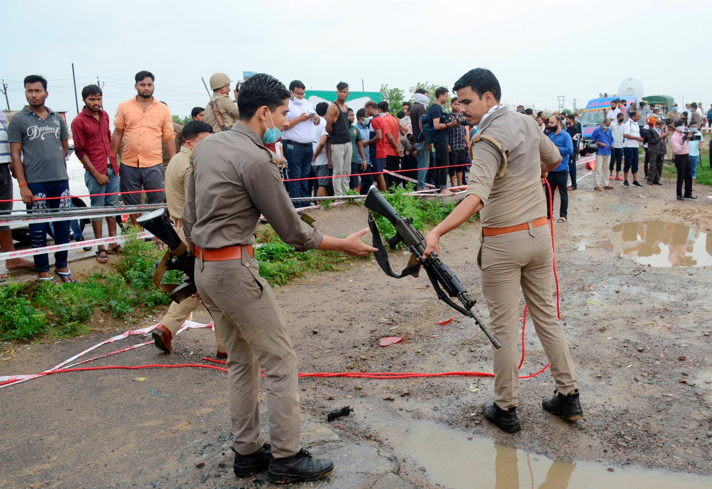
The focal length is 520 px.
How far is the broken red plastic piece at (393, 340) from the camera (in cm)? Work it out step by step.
Endpoints: (380, 340), (407, 335)
Real size ≈ 28.2 cm
Size in pixels = √((407 - 380)² + (340 - 335)²) = 27 px
Depth = focal length · real size / size in pixels = 520 · 28.2 / 27 = 543.1 cm
